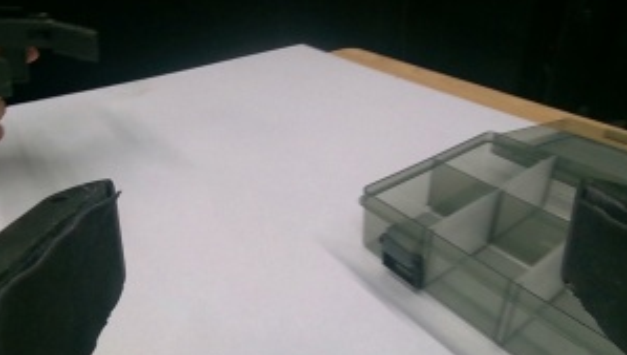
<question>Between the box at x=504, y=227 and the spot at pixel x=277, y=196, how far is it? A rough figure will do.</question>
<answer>15 cm</answer>
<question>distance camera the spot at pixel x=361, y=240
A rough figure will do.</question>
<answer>29 cm</answer>
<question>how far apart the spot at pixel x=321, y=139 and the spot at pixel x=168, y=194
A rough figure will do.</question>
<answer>15 cm</answer>
